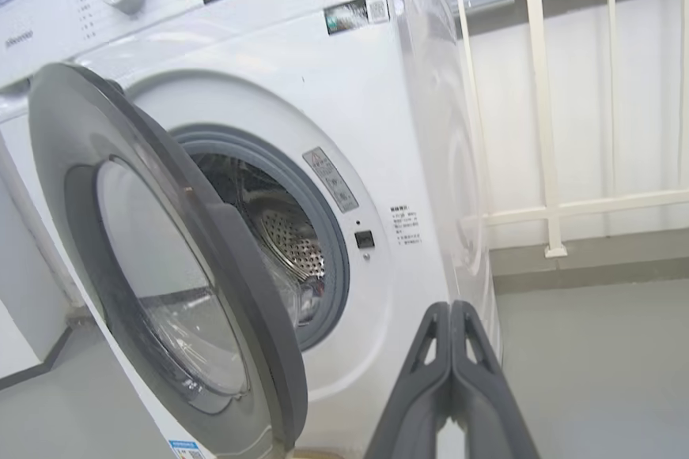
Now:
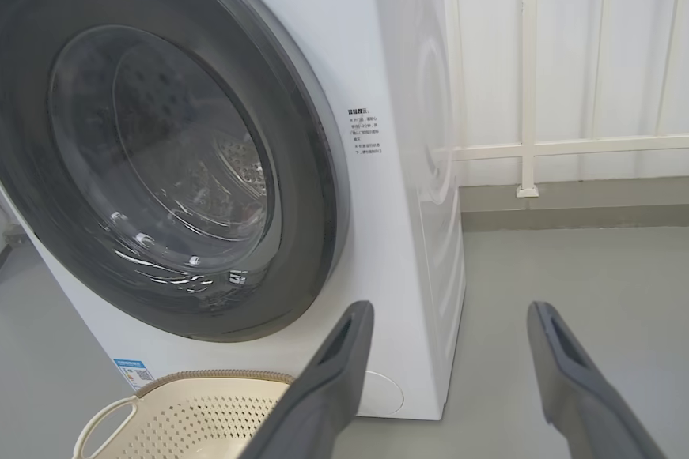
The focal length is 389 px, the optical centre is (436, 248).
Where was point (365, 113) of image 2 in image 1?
[406, 209]
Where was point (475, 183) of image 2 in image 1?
[504, 246]
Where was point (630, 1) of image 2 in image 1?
[637, 69]
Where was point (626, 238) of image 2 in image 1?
[661, 291]
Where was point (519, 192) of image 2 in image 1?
[547, 252]
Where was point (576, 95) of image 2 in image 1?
[595, 157]
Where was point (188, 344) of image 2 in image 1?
hidden
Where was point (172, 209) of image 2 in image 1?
hidden
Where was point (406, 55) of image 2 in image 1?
[438, 153]
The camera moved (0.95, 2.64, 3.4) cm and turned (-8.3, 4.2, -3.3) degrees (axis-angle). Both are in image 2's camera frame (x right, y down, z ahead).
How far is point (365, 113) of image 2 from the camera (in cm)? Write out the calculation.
Match in image 1: (406, 209)
Lens distortion: small
Without the rotation = (406, 209) rotated by (8.3, -4.2, 3.3) degrees = (380, 148)
Parallax in y = 148 - 113 = 35 px
Pixels from centre = 148 - 248 = -100 px
Depth = (focal length * move down - pixels from centre * move ahead) / parallax = (389 * 2.64 - (-100) * 3.4) / 35 = (1026.96 - (-340)) / 35 = 1366.96 / 35 = 39.1 cm
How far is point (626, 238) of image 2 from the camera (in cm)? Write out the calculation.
Match in image 1: (661, 291)
Lens distortion: small
Without the rotation = (661, 291) rotated by (8.3, -4.2, 3.3) degrees = (622, 245)
Parallax in y = 245 - 238 = 7 px, too small to triangulate
Estimated depth: about 113.5 cm
